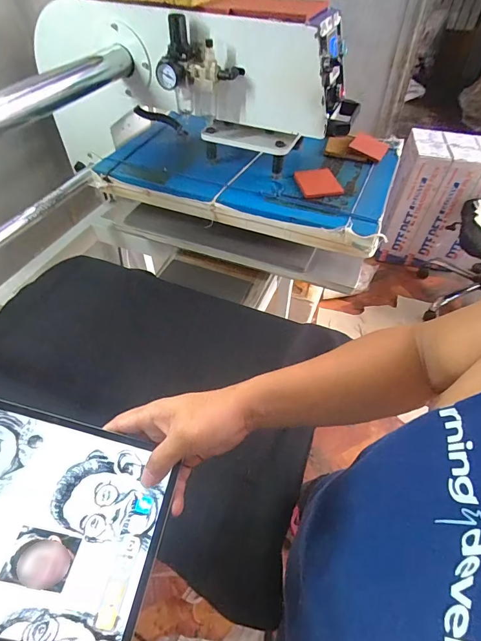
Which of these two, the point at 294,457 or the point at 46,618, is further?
the point at 294,457

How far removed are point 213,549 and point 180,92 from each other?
752 mm

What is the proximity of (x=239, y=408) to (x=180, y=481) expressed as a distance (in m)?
0.100

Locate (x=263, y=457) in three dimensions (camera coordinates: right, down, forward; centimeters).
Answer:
(3.2, 18.7, 48.7)

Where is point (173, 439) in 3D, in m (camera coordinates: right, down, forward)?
(-0.056, 0.100, 0.303)

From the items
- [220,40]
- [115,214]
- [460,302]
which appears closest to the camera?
[220,40]

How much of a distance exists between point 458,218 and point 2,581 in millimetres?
2259

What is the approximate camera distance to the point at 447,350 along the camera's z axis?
0.323 meters

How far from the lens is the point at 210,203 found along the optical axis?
0.723m

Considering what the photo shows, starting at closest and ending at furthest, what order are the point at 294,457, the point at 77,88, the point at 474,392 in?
the point at 474,392
the point at 294,457
the point at 77,88

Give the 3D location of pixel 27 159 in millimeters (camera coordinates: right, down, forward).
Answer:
(-528, -398, 913)

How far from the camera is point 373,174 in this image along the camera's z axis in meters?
0.810

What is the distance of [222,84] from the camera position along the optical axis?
2.121ft

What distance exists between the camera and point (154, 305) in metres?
0.706

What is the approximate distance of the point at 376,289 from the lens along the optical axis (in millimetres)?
2083

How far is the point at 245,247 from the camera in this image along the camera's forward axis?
811mm

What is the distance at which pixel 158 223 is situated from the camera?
87.4cm

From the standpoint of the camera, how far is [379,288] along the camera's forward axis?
2.101 m

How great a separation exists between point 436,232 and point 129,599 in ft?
7.319

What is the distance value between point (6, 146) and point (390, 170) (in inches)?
35.62

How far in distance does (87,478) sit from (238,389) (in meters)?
0.155

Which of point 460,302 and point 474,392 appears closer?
point 474,392

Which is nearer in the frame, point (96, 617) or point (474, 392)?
point (474, 392)
